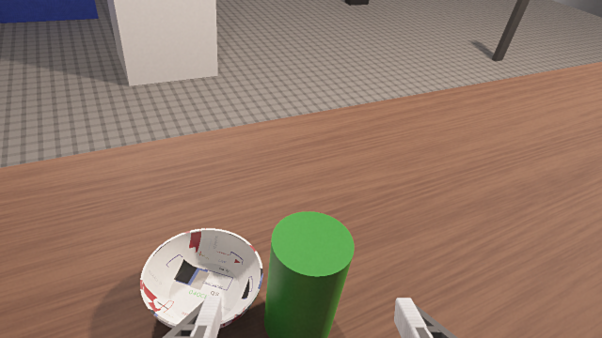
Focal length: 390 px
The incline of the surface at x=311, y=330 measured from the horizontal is 90 degrees.
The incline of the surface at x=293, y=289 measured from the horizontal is 90 degrees.
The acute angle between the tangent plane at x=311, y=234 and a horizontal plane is 0 degrees.
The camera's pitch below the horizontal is 39 degrees.
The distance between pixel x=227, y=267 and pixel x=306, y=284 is 0.107 metres.
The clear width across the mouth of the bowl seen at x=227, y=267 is 0.079 metres.
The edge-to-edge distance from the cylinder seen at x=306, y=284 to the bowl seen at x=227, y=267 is 0.005 metres.
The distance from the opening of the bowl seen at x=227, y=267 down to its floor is 0.022 metres.
